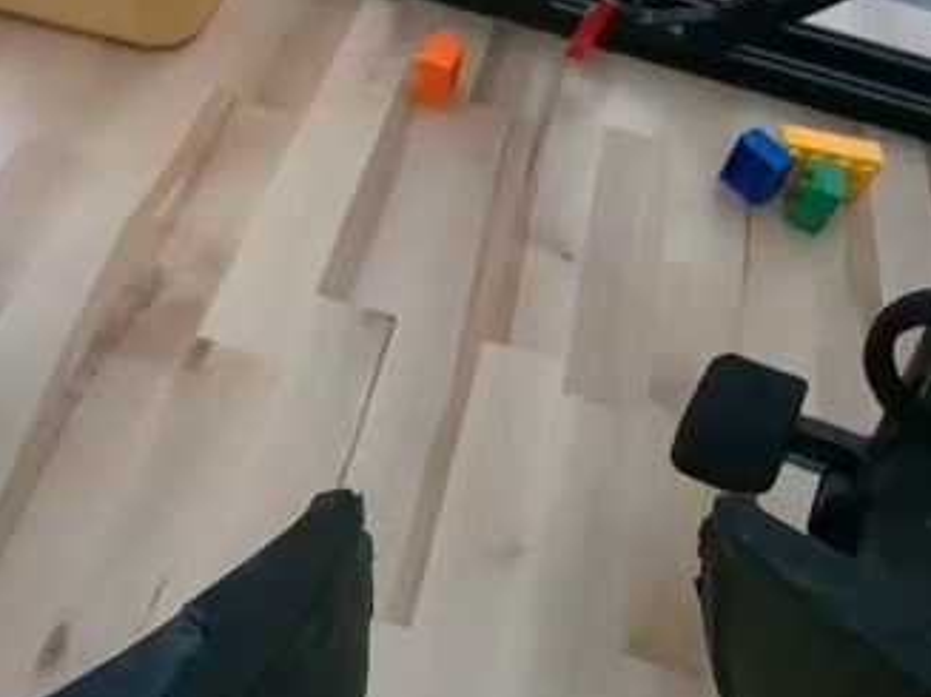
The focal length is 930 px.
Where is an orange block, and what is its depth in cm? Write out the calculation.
Position in the image: (442, 49)
Opposite edges: (429, 103), (443, 33)
Apparent span = sqrt((443 - 429)**2 + (103 - 33)**2) = 71 px
True span ~ 4.3 cm
Distance = focal length * true span / apparent span = 930 * 4.3 / 71 = 56.3 cm
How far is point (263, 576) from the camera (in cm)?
8.1
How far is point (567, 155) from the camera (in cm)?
56.1
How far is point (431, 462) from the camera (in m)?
0.418
